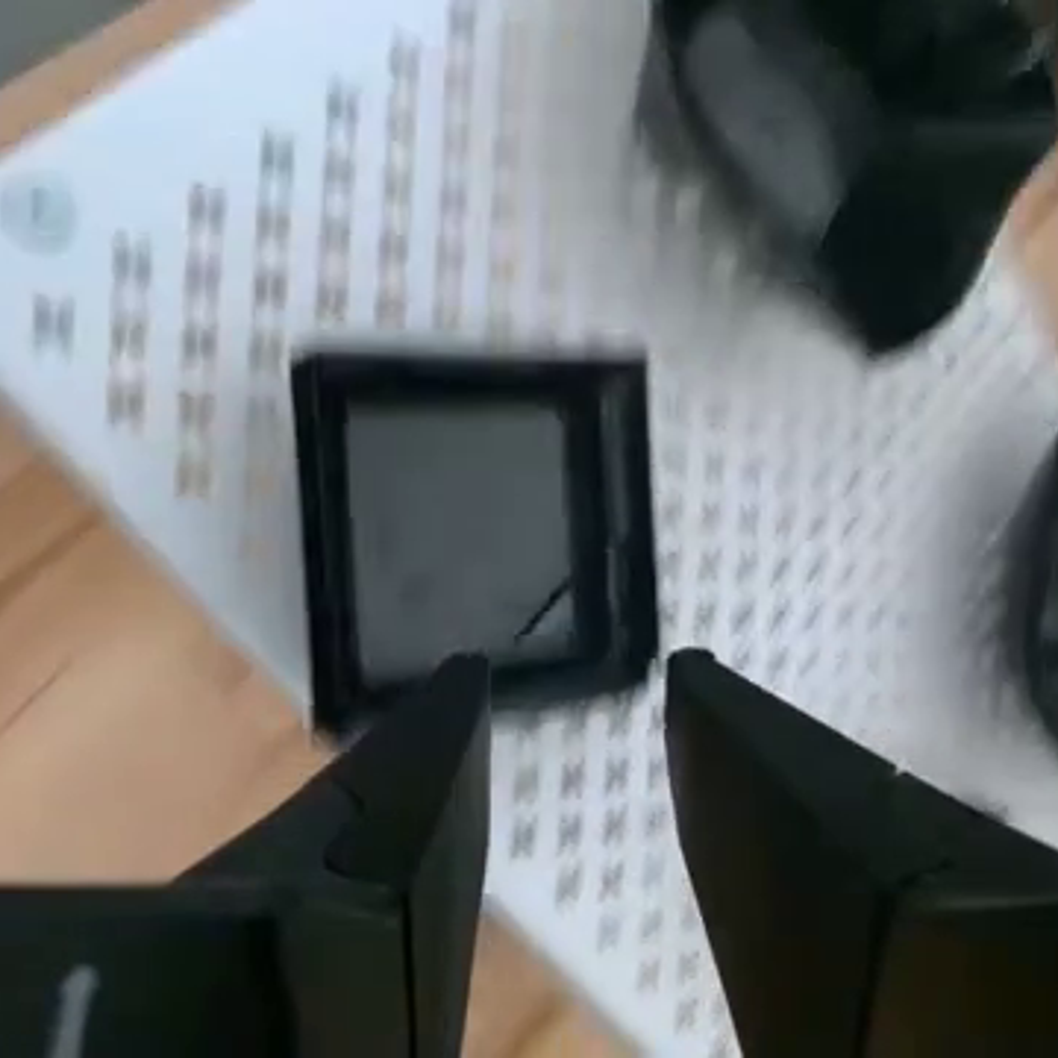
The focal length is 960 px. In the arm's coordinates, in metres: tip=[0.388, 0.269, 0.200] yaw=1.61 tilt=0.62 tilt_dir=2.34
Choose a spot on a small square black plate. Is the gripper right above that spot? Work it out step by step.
Small square black plate: pixel (468, 530)
Going straight down, the gripper lands at: (217, 632)
Gap right in the picture ~ 0.010 m
Gap up in the picture ~ 0.024 m
Picture right, in the arm's axes = (cos(yaw), sin(yaw)) = (cos(1.61), sin(1.61)) = (-0.039, 0.999)
Picture up, in the arm's axes = (-sin(yaw), cos(yaw)) = (-0.999, -0.039)
Move = gap right * picture right + gap up * picture up = 0.010 * (-0.039, 0.999) + 0.024 * (-0.999, -0.039) = (-0.024, 0.009) m
Target = tip + move = (0.388, 0.269) + (-0.024, 0.009) = (0.364, 0.278) m
Distance to move = sqrt((-0.024)**2 + 0.009**2) = 0.026 m
Lined up (within 0.02 m)? 0.026 >= 0.02, so no
